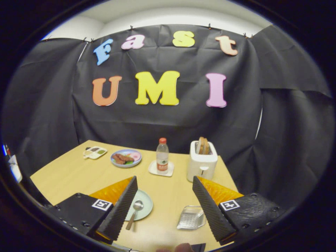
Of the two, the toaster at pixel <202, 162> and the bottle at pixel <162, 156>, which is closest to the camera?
toaster
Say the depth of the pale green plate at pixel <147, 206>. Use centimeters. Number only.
31.5
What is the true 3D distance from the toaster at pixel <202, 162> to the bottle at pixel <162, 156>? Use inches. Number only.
7.3
